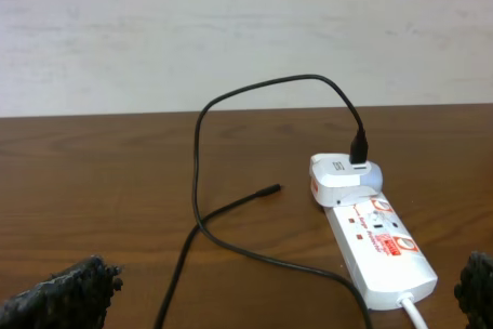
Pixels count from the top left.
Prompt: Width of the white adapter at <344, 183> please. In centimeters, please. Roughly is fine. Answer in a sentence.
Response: The white adapter at <344, 183> measures 7 cm across.

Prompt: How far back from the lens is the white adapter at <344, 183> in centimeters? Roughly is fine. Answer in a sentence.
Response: As far as I can tell, the white adapter at <344, 183> is 34 cm from the camera.

